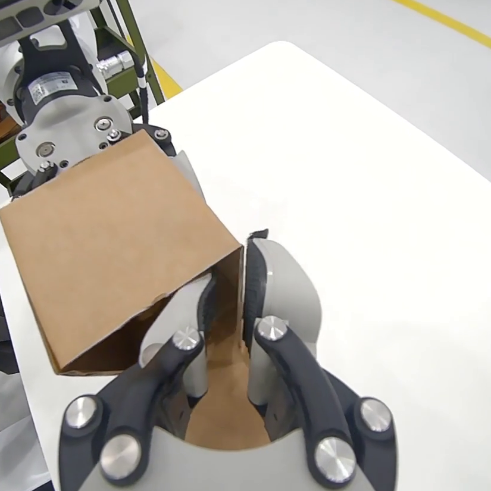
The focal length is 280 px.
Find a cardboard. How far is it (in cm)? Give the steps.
Position in the image: (108, 239)
Edges: (26, 291), (219, 221)
Span in the image = sqrt((219 - 26)^2 + (291 - 221)^2) = 205 px
Actual span: about 8.6 cm
Depth = focal length * actual span / span in the image = 280 * 8.6 / 205 = 11.7 cm
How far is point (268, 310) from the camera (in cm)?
9.4
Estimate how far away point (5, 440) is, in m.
0.52
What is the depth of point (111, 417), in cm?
6.5
